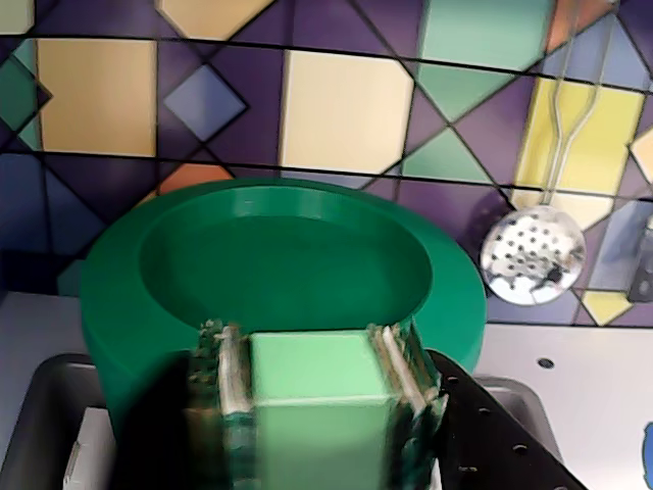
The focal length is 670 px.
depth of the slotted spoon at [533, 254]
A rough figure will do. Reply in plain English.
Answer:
About 332 millimeters from the camera.
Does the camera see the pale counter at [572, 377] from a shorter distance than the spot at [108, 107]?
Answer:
No.
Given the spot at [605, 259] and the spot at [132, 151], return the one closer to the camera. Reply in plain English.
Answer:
Going with the spot at [132, 151].
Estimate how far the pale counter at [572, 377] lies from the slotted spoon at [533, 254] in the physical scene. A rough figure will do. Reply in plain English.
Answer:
It comes to 70 millimeters.
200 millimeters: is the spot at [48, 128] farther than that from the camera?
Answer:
Yes.
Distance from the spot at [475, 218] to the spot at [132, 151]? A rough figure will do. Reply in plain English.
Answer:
172 millimeters or so.
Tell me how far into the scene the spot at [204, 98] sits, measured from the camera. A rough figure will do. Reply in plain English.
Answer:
298 millimeters from the camera.
